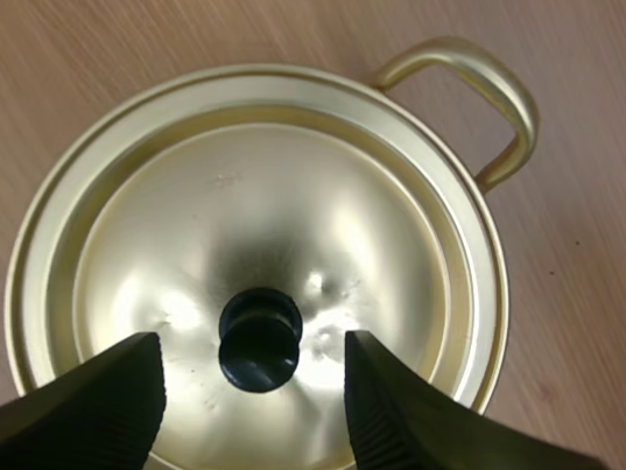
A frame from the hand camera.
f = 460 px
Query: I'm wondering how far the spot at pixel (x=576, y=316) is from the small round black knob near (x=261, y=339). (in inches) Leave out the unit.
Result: 7.6
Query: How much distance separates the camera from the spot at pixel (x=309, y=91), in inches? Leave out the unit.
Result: 5.8
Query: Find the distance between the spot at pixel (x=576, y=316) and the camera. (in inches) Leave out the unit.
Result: 9.6
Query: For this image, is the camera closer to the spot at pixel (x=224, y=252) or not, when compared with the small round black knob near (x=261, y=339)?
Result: No.
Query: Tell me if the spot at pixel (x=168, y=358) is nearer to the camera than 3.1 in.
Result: No.
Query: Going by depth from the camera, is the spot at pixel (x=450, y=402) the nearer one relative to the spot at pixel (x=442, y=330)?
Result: Yes.
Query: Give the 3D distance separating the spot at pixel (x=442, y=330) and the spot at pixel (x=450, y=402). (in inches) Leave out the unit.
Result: 3.7
